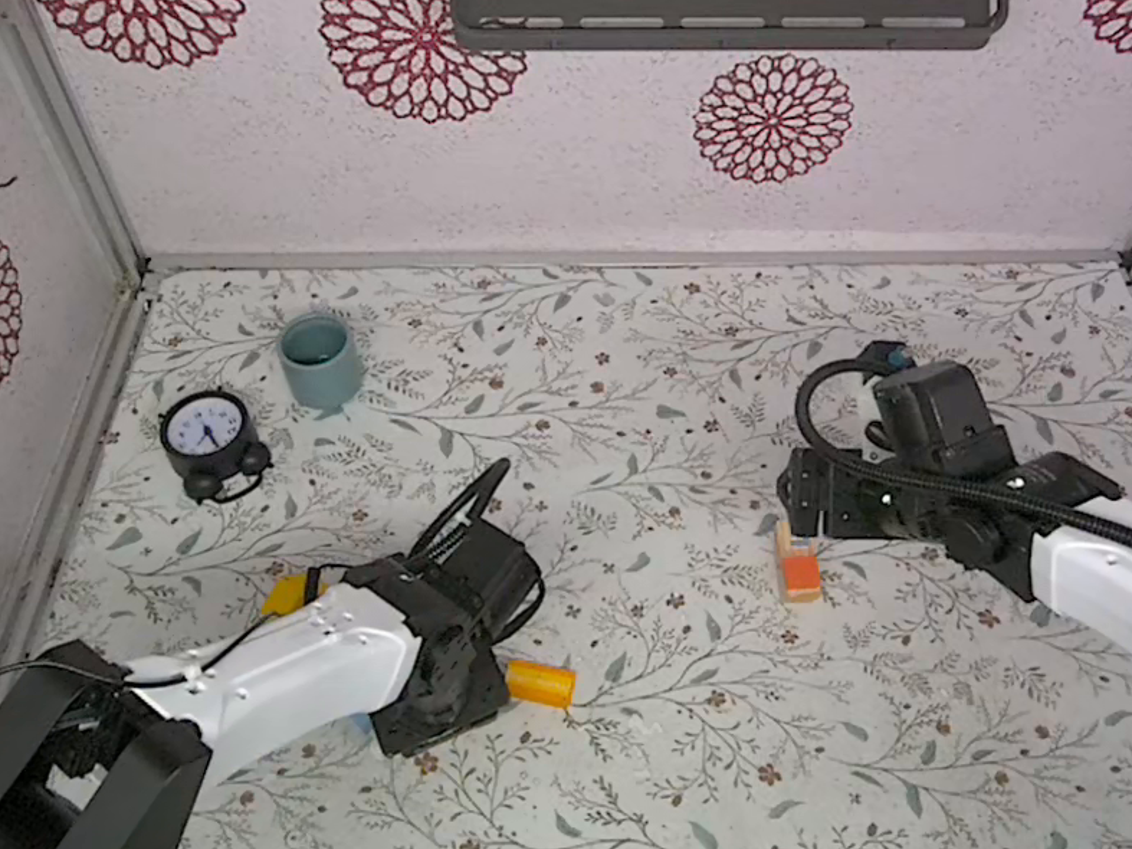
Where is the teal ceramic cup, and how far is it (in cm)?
(322, 353), 110.5 cm
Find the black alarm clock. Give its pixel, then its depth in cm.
(209, 436), 104.9 cm
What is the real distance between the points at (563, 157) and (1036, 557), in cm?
73.6
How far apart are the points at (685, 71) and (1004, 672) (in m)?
0.649
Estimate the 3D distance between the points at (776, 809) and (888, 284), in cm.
61.3
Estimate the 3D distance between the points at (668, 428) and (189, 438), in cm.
47.5
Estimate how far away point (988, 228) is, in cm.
126.9
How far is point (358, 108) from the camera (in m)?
1.128
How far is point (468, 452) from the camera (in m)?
1.079
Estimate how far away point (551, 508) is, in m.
1.035
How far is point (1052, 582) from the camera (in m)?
0.591
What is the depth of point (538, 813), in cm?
85.1
